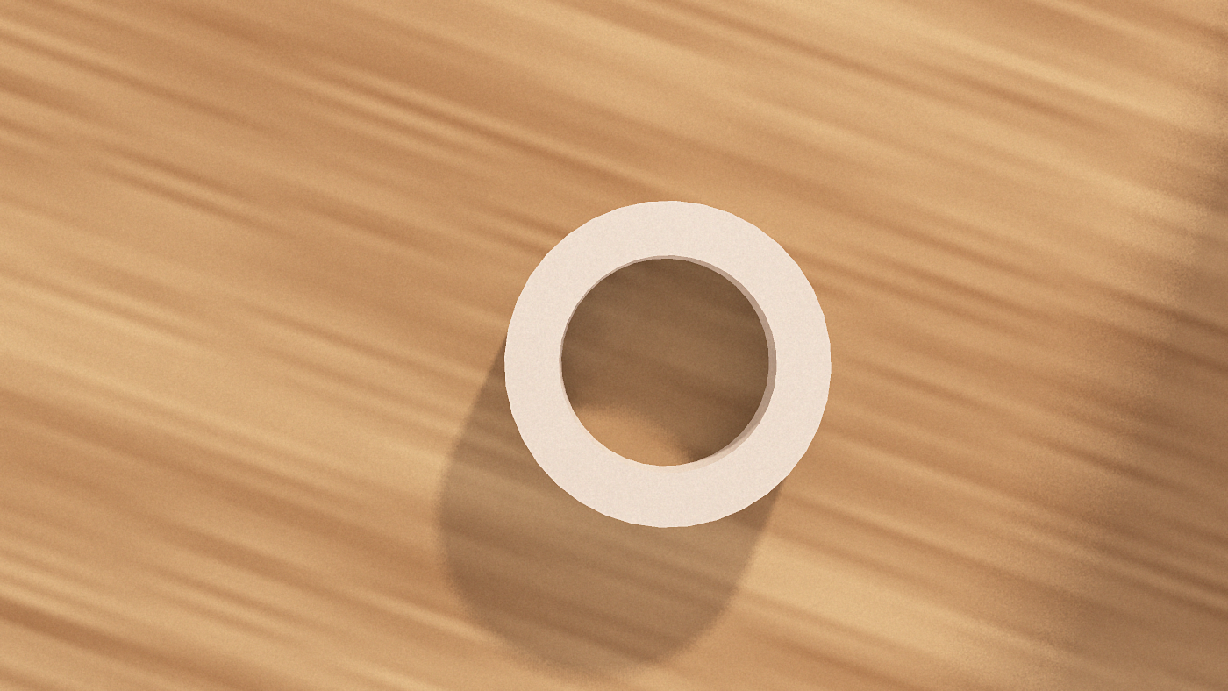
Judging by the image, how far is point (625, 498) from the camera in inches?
14.84

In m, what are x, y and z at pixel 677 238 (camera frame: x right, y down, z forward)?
(0.009, -0.016, 0.377)

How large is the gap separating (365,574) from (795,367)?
0.075 m

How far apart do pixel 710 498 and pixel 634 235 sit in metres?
0.040

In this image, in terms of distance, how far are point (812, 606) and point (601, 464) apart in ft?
0.145

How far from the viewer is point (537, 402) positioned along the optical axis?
377mm

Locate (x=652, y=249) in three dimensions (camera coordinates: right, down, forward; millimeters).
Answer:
(6, -14, 377)

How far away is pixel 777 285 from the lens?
377 millimetres

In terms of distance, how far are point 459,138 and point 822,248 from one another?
5.8 centimetres

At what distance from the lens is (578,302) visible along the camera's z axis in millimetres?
377

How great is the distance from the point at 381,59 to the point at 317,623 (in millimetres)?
87

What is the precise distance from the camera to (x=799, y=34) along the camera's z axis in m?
0.395

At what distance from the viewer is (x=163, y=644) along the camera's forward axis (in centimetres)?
39.6

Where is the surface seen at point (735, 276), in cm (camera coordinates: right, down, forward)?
(1.8, -1.0, 37.7)

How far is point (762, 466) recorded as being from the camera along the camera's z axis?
377mm

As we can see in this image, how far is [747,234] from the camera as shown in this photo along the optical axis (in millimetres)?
377

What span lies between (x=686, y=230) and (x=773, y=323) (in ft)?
0.061

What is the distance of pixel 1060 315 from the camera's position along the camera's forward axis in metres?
0.396
